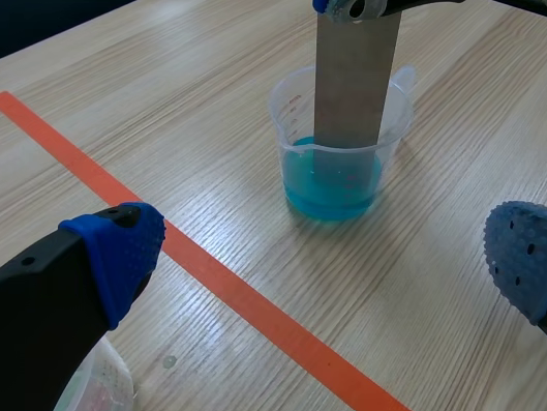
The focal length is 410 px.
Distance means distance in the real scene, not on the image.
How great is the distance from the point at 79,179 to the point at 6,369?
1.004 feet

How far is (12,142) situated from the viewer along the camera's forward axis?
1.239 feet

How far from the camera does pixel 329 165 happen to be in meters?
0.260

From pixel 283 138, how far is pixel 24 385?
216 millimetres

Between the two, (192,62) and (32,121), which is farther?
(192,62)

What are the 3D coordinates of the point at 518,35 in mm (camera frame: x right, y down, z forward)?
(300, -208, 477)

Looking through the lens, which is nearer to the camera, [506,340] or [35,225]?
[506,340]

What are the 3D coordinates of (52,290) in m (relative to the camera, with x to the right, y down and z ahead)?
(-0.041, 0.016, 0.076)

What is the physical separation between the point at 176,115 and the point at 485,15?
419 millimetres

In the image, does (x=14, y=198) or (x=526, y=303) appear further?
(x=14, y=198)

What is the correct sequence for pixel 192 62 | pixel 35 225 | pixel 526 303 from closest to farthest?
pixel 526 303 < pixel 35 225 < pixel 192 62

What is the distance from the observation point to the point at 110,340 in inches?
10.12

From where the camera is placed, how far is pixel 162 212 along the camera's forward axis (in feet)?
1.051

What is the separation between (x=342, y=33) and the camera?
21.0 cm

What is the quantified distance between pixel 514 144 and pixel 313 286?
23.6 centimetres

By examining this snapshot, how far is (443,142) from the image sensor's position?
36.2cm

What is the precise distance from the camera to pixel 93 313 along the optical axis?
89mm

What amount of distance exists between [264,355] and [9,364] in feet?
0.636

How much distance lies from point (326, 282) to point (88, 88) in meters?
0.324

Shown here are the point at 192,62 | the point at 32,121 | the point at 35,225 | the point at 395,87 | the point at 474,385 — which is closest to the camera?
the point at 474,385

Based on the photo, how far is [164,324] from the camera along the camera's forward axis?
263 mm

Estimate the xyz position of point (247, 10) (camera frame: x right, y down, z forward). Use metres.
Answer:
(-0.033, -0.254, 0.527)

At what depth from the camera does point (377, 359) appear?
24.3 cm
